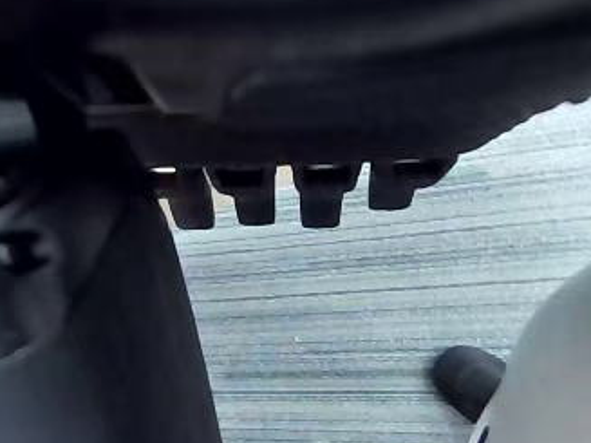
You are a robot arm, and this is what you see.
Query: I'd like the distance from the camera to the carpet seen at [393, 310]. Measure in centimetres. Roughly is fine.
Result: Around 63 cm.
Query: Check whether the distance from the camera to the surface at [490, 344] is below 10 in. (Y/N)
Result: N.
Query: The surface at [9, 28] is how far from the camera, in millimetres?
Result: Around 47 mm.
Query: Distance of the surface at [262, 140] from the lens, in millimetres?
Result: Around 68 mm.
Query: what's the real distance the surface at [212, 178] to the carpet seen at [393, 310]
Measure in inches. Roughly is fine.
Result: Around 22 in.
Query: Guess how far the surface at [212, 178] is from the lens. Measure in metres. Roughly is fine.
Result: Around 0.09 m.
